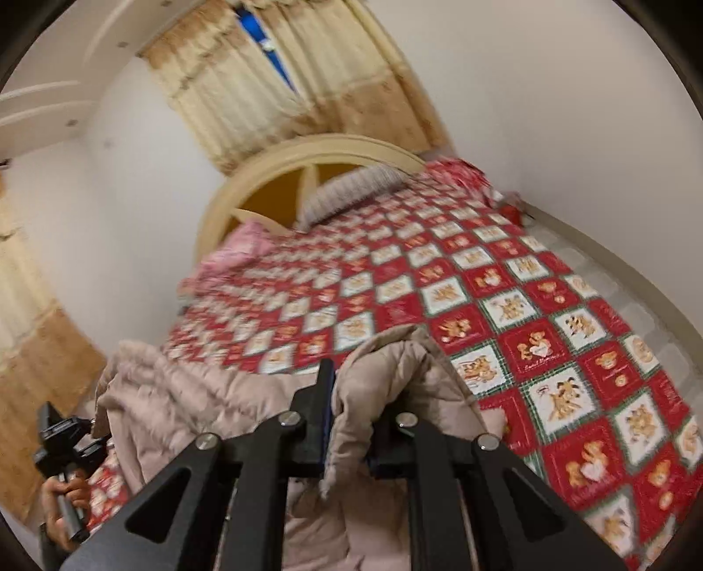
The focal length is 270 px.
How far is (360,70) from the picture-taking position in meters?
1.206

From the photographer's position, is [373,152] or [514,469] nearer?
[514,469]

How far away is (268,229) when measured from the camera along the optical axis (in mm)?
1774

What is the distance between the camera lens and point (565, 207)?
1130mm

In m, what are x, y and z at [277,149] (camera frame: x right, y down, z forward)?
(-0.436, -0.954, 1.498)

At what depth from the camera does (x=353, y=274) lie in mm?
756

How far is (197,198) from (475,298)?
198.3 cm

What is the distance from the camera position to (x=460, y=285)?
0.494m

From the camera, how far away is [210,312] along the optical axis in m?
1.160

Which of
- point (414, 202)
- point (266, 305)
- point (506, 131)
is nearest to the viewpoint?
point (266, 305)

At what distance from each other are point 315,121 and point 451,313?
4.977 ft

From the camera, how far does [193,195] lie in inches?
66.37

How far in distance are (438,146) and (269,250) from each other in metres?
1.256

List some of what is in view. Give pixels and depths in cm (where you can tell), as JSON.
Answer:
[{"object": "tiled floor", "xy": [635, 316]}, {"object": "large beige quilted jacket", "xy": [185, 409]}, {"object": "pink pillow", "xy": [233, 251], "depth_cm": 144.1}, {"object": "striped pillow", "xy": [356, 189], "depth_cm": 130.3}, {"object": "cream arched headboard", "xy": [308, 149], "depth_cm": 149.9}]

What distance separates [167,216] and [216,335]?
59.83 inches

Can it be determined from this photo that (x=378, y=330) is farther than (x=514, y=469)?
Yes

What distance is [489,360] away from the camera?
335mm

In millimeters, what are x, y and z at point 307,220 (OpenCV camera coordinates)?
(-200, -421, 1390)
